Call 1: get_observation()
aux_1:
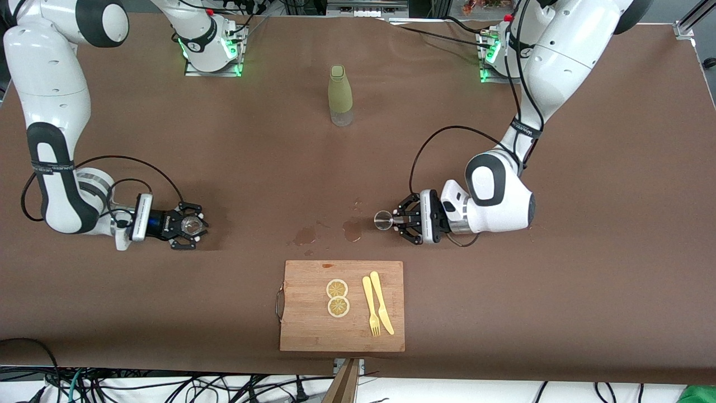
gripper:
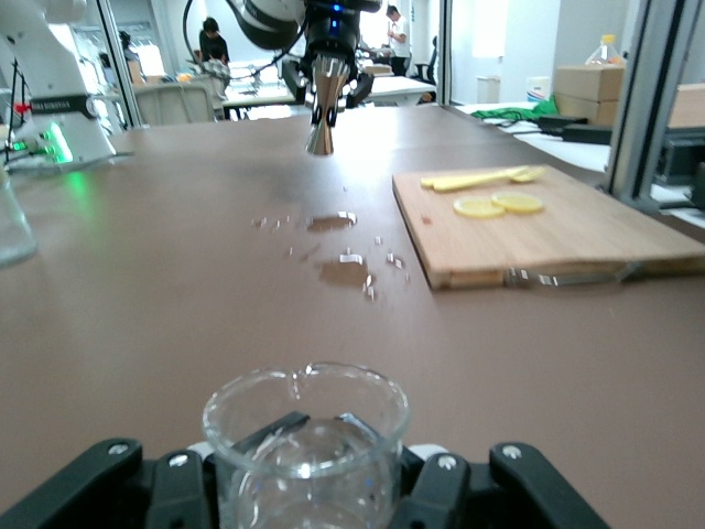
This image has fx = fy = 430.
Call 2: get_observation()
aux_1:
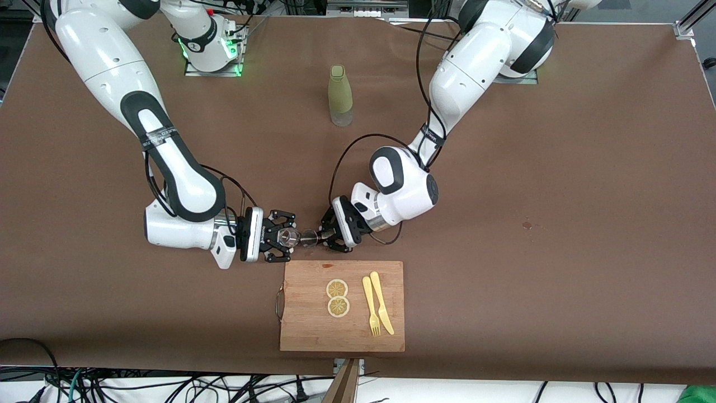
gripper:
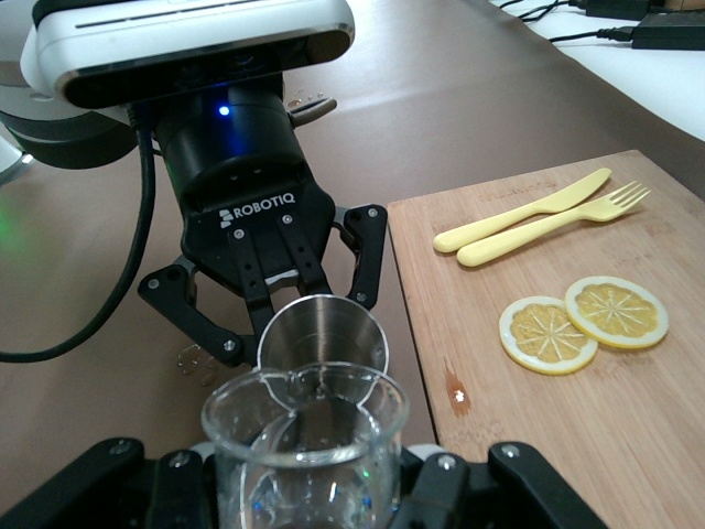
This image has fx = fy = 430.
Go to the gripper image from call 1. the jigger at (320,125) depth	0.550 m
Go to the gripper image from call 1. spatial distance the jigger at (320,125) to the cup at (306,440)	0.487 m
